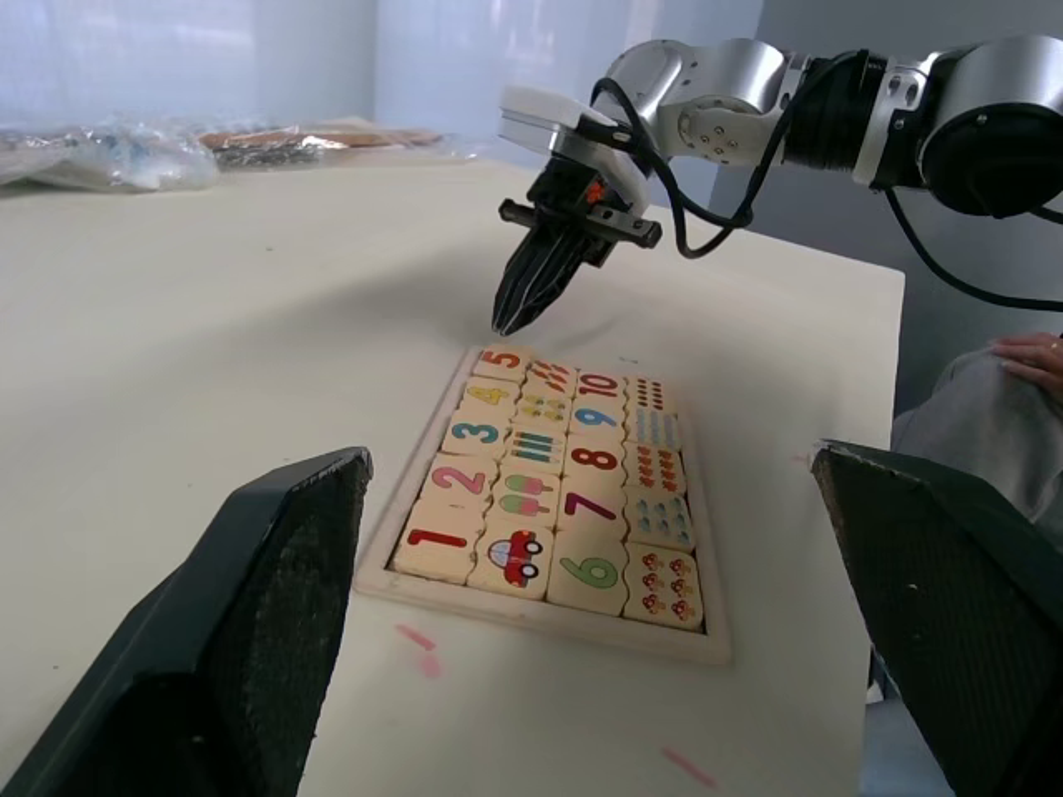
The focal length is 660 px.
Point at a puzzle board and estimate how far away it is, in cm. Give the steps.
Position in the image: (543, 510)
Edges: (409, 463), (709, 529)
Apparent size = √((709 - 409)² + (529 - 463)²) = 307 px
Actual size ≈ 12.9 cm
Depth = focal length × actual size / apparent size = 660 × 12.9 / 307 = 27.7 cm
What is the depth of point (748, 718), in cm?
19.9
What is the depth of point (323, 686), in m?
0.080
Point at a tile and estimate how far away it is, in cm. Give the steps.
Position in the image: (515, 552)
Edges: (478, 551), (548, 565)
Apparent size = √((548 - 478)² + (565 - 551)²) = 71 px
Actual size ≈ 2.6 cm
Depth = focal length × actual size / apparent size = 660 × 2.6 / 71 = 24.2 cm
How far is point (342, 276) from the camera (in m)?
0.443
